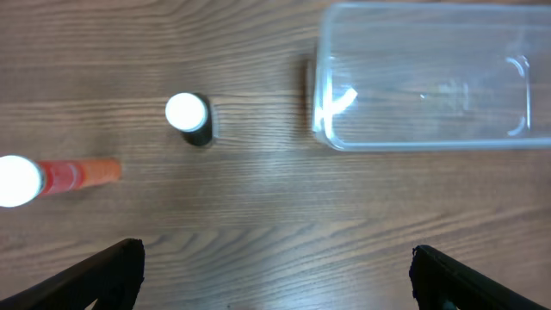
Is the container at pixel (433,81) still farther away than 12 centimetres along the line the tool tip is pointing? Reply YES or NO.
YES.
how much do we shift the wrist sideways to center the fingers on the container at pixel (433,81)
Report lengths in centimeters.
right 20.2
